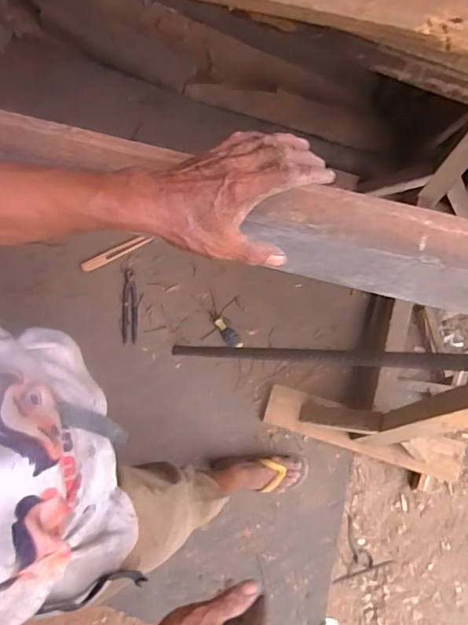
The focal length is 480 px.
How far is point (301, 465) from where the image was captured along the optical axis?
1208 millimetres

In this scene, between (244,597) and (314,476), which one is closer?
(244,597)

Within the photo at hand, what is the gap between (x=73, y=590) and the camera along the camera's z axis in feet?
1.63

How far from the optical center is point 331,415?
1.23 m

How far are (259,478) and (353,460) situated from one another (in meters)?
0.29

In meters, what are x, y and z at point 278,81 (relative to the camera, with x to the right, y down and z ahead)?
(0.153, -0.807, 1.754)

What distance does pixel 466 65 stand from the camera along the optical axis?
0.62m

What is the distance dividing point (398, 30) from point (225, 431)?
0.99 meters

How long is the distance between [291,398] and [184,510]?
626mm

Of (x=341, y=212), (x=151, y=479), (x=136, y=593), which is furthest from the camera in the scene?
(x=136, y=593)

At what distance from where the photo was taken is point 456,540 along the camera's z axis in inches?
50.77

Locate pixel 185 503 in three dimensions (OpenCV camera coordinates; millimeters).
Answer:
(-77, 305, 734)

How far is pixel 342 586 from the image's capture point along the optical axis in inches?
48.85

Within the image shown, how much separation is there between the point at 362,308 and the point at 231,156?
1.03 metres

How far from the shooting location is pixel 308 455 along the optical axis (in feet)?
4.24

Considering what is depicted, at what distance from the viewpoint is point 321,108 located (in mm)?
1776

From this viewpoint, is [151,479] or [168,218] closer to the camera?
[168,218]

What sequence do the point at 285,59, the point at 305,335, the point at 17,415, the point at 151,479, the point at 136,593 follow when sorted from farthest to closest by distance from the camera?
1. the point at 285,59
2. the point at 305,335
3. the point at 136,593
4. the point at 151,479
5. the point at 17,415

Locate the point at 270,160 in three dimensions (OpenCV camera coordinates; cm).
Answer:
(3.2, -13.4, 43.8)

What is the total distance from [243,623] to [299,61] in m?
1.70

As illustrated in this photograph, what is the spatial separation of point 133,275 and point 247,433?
553mm

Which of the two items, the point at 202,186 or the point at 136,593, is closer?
the point at 202,186

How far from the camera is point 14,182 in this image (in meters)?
0.40
